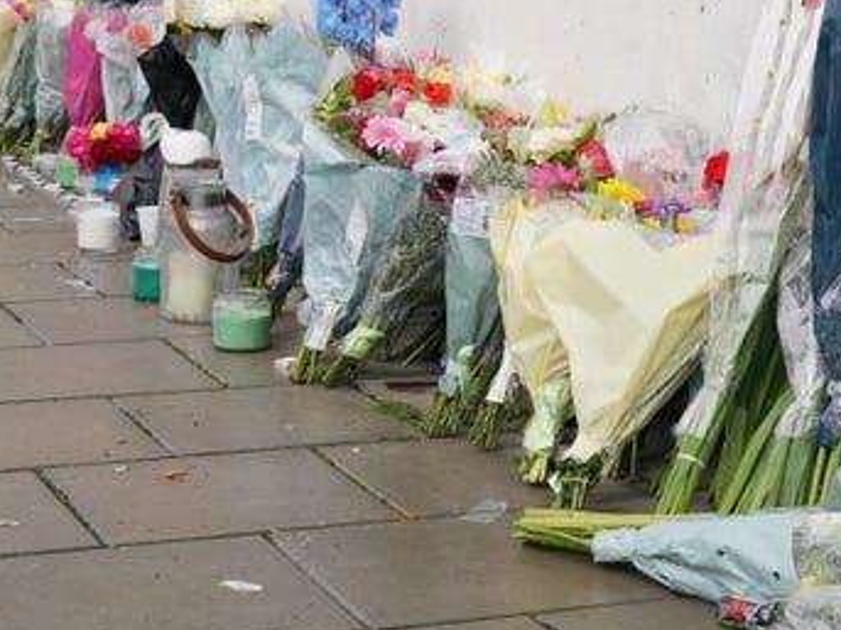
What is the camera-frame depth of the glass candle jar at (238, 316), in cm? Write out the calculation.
Edge pixels: (242, 288), (242, 353)
Physical size across the view: about 18.9 cm
Size in pixels = 353 - 288 = 65 px
Focal length: about 1880 px
Depth = focal length * physical size / size in pixels = 1880 * 18.9 / 65 = 546.6 cm
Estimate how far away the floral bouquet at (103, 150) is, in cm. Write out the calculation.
Edge pixels: (65, 151), (141, 139)
Physical size across the view: about 29.6 cm
Size in pixels = sqrt((141 - 65)^2 + (151 - 139)^2) = 77 px
Depth = focal length * physical size / size in pixels = 1880 * 29.6 / 77 = 722.7 cm
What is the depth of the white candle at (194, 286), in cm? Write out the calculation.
Edge pixels: (191, 250), (191, 324)
Physical size across the view: about 23.0 cm
Size in pixels = 324 - 250 = 74 px
Depth = focal length * physical size / size in pixels = 1880 * 23.0 / 74 = 584.3 cm
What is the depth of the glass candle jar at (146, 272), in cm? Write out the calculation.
Edge pixels: (146, 247), (145, 302)
Physical size across the view: about 17.7 cm
Size in pixels = sqrt((146 - 145)^2 + (302 - 247)^2) = 55 px
Depth = focal length * physical size / size in pixels = 1880 * 17.7 / 55 = 605.0 cm
